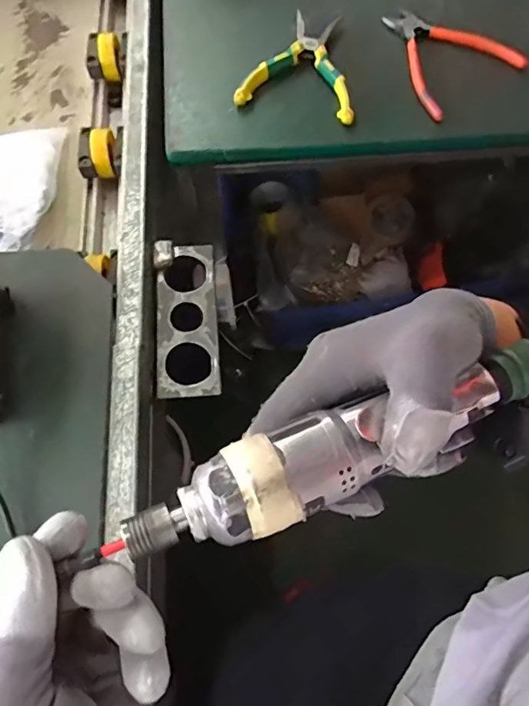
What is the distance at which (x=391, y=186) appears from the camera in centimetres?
98.6

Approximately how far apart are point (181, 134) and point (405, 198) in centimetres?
63.3

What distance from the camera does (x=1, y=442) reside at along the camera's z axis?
36.4 centimetres

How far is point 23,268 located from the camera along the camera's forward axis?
1.361ft

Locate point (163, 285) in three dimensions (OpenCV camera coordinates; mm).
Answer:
(-94, -63, 461)

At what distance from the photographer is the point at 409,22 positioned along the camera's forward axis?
0.508 metres

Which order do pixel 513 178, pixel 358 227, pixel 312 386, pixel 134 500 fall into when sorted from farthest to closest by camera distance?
pixel 358 227 → pixel 513 178 → pixel 134 500 → pixel 312 386

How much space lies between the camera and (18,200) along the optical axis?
503mm

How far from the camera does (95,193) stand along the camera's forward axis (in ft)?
1.661

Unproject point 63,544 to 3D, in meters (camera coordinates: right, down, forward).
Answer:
(-0.081, 0.078, 0.201)

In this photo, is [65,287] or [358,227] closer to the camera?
[65,287]

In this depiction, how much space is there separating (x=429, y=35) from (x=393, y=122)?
10.0 cm

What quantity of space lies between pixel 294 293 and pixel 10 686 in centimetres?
82.9

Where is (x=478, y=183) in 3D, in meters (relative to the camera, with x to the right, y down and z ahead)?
(0.389, -0.307, 0.886)

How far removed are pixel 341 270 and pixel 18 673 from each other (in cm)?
82.7

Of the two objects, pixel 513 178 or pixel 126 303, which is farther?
pixel 513 178

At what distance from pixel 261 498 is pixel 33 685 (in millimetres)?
103

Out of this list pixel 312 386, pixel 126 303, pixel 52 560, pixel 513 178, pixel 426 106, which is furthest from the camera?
pixel 513 178

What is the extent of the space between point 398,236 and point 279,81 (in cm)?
60.6

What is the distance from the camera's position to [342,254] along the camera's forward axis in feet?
2.965

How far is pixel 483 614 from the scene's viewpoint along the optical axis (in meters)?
0.333

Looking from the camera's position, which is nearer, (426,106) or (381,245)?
(426,106)

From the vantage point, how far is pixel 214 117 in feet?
1.603
